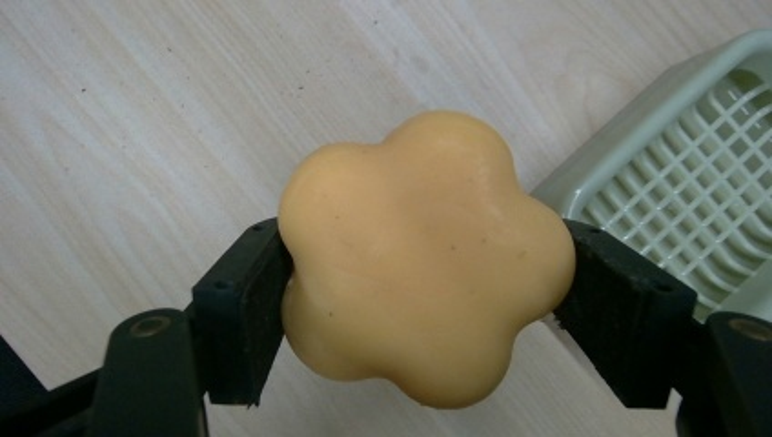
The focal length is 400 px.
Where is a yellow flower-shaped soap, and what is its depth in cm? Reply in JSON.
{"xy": [432, 252], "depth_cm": 7.5}
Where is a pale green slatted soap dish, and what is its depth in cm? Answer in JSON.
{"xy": [665, 181], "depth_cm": 15.9}
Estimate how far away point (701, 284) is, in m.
0.160
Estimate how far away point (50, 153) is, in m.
0.158
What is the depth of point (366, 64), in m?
0.167
